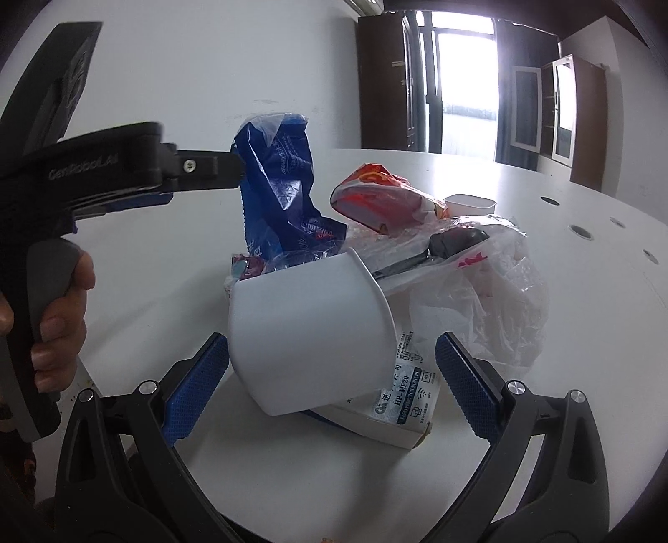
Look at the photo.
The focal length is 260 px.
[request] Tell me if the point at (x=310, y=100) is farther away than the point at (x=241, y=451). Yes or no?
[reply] yes
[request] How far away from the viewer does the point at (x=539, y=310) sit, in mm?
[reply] 120
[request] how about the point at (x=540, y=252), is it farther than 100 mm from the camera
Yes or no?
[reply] yes
